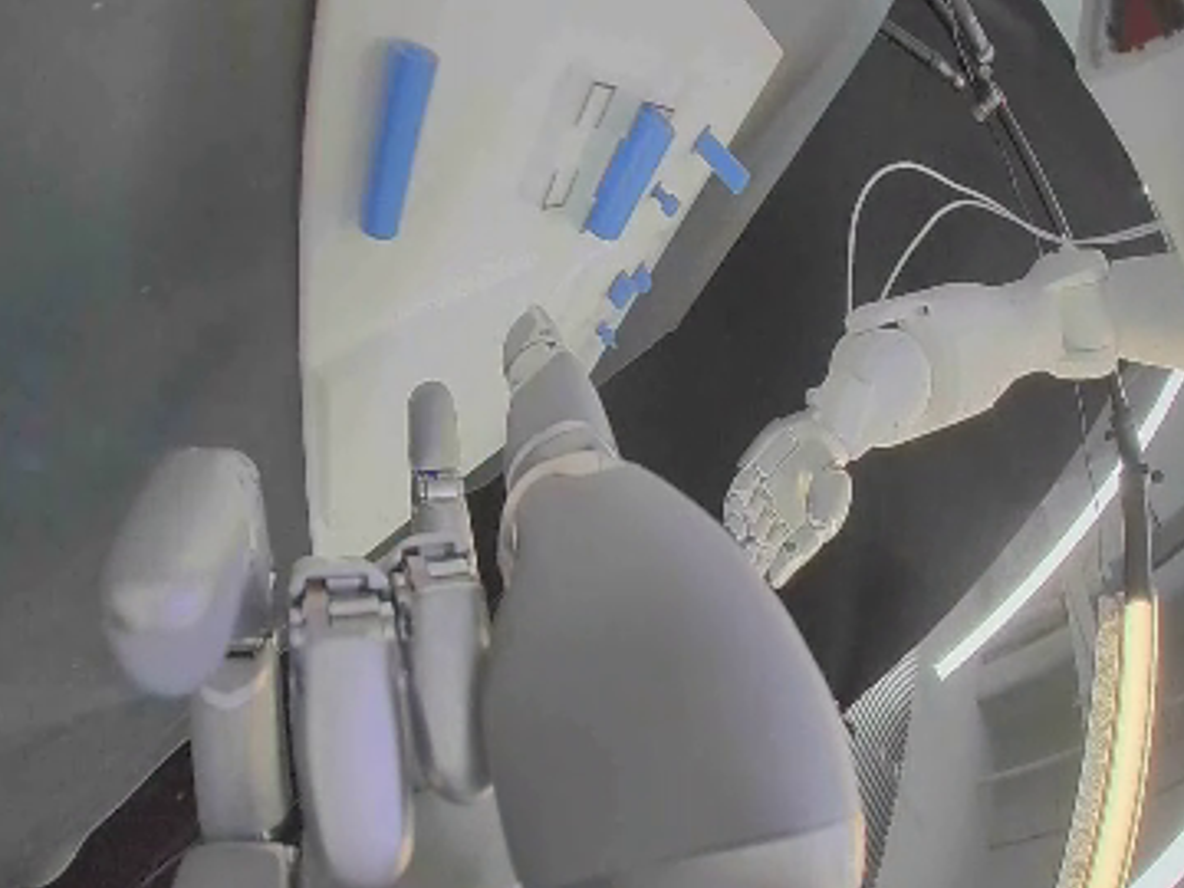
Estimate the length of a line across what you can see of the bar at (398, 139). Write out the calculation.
Real size ≈ 4.9 cm
Edges: (382, 239), (414, 45)
Apparent size = √((414 - 382)² + (239 - 45)²) = 197 px
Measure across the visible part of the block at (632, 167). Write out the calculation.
Real size ≈ 6.1 cm
Edges: (595, 234), (664, 111)
Apparent size = √((664 - 595)² + (234 - 111)²) = 141 px
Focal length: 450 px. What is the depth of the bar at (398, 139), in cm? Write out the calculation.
Depth = focal length × real size / apparent size = 450 × 4.9 / 197 = 11.2 cm
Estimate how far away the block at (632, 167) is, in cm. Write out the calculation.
Depth = focal length × real size / apparent size = 450 × 6.1 / 141 = 19.5 cm
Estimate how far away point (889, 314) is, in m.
0.32
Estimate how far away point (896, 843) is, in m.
1.26
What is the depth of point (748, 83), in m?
0.26
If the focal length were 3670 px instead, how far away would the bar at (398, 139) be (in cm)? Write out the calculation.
Depth = focal length × real size / apparent size = 3670 × 4.9 / 197 = 91.3 cm
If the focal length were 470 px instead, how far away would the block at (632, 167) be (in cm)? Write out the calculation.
Depth = focal length × real size / apparent size = 470 × 6.1 / 141 = 20.3 cm
